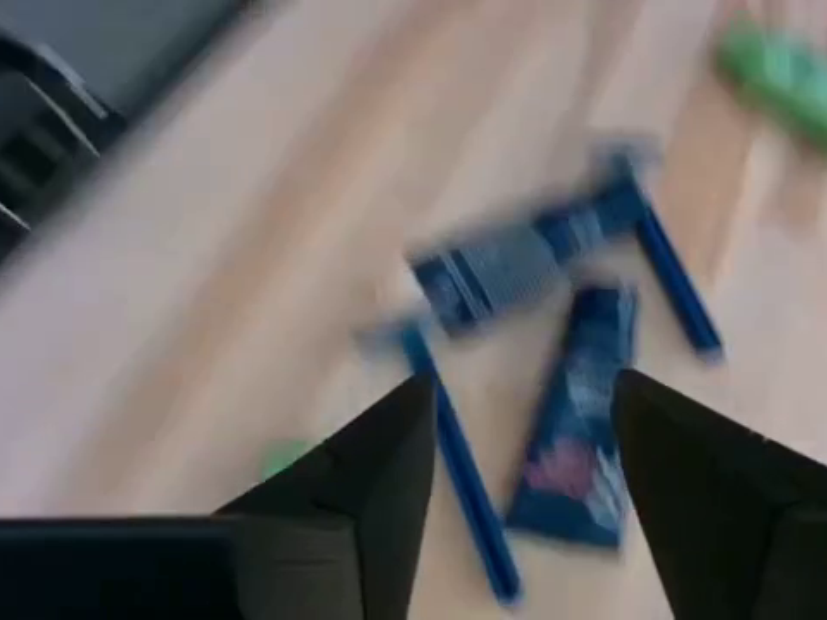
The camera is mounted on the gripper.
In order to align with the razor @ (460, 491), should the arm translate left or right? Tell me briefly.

Left, as far as I can tell.

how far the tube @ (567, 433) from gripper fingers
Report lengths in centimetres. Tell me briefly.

roughly 11.1 centimeters

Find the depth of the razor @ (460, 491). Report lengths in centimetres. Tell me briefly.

That's 20.7 centimeters.

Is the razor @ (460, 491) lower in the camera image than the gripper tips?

Yes.

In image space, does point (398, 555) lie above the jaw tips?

No.

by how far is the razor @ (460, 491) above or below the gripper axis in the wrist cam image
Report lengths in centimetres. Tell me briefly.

Looks like 8.0 centimeters down.

